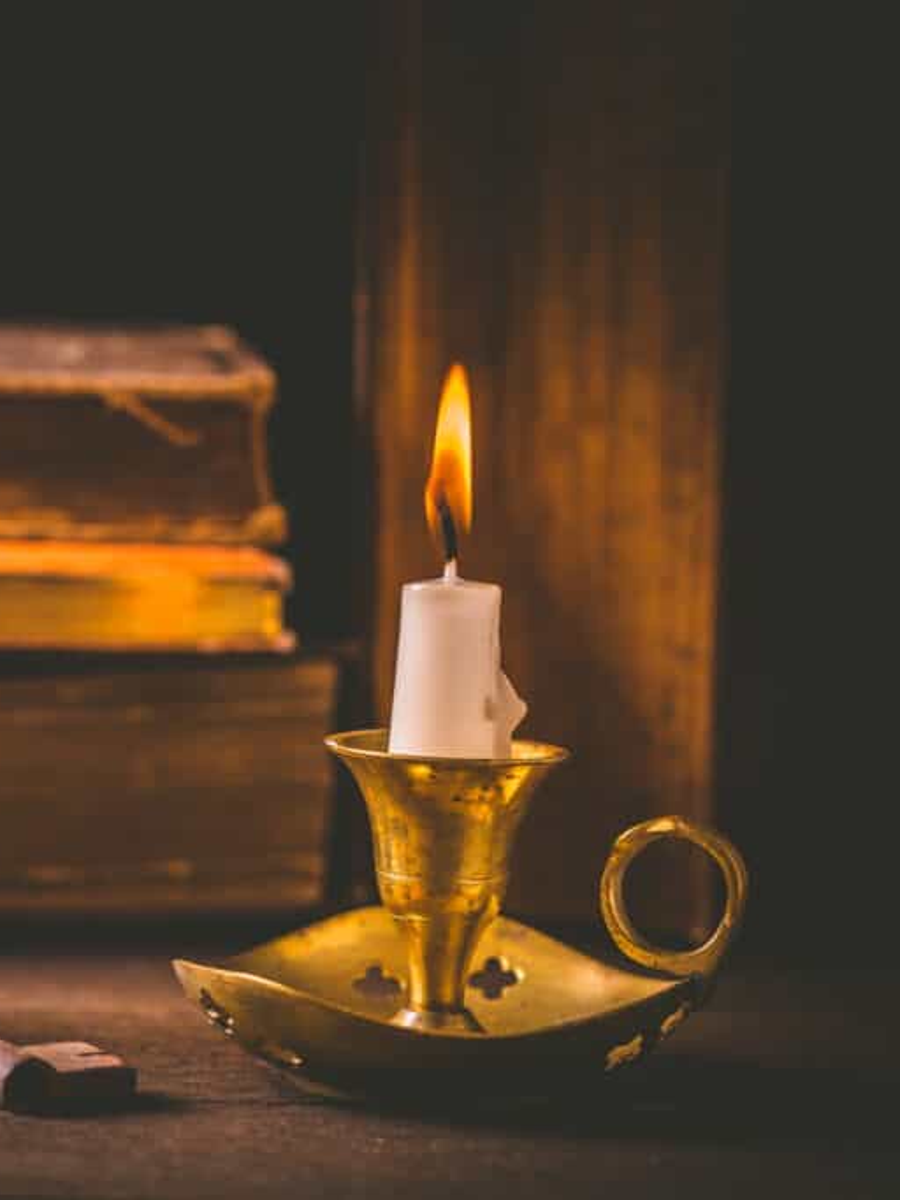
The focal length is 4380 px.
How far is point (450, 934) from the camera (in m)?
1.054
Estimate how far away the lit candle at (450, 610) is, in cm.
105.2
